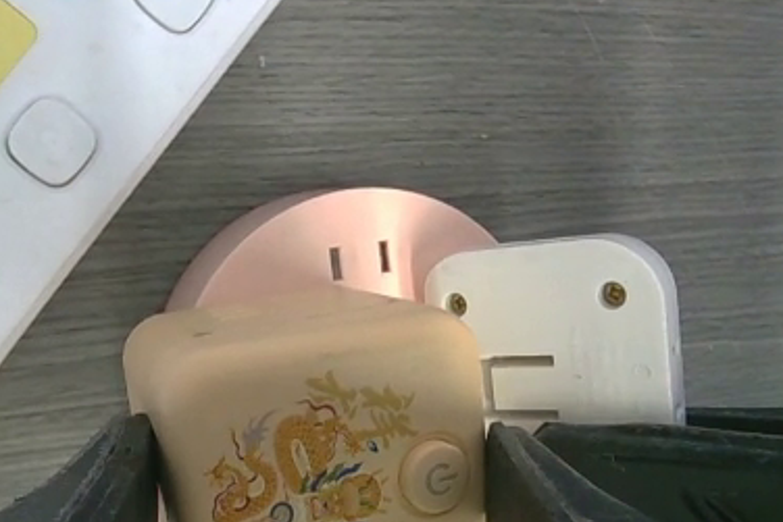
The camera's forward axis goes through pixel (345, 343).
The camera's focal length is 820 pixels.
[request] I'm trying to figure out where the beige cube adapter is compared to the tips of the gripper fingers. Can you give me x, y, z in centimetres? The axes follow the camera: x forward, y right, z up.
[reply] (-1.8, -0.1, 0.7)
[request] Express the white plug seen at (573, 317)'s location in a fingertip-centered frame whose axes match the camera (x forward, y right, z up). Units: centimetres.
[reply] (2.9, 5.3, 2.4)
